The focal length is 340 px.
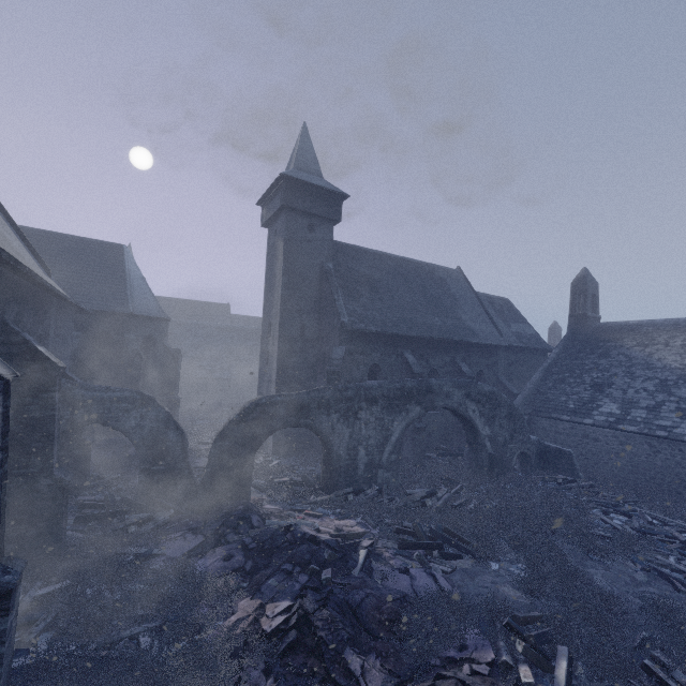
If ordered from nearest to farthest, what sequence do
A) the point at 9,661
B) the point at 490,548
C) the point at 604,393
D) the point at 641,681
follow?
the point at 9,661 → the point at 641,681 → the point at 490,548 → the point at 604,393

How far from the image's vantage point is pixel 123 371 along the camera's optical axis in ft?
65.1

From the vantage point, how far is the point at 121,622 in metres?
6.55

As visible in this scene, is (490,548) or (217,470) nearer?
(490,548)

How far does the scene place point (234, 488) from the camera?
11633 millimetres

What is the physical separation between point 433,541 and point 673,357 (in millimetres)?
18457

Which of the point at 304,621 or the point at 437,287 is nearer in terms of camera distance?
the point at 304,621

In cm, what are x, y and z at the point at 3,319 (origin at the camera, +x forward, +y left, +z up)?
(790, 781, 53)

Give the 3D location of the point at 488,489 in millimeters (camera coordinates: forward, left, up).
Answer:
(15039, -6368, -6415)

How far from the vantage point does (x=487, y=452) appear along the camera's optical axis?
1652cm

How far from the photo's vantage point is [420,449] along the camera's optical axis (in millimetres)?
18422

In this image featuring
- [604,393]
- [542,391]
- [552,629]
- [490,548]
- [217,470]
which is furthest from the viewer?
[542,391]

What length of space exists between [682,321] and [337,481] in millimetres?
22633

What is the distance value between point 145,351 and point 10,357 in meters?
14.8

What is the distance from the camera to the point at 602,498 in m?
14.8

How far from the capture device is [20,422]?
7992mm

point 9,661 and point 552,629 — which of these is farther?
point 552,629

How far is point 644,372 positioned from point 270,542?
21.4 m

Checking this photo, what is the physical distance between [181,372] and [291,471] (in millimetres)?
23602

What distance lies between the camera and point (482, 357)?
23.2 meters

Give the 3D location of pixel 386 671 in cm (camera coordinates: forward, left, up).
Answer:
(563, -71, -540)

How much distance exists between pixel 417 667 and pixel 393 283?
19261 mm

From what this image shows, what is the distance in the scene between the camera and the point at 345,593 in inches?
295
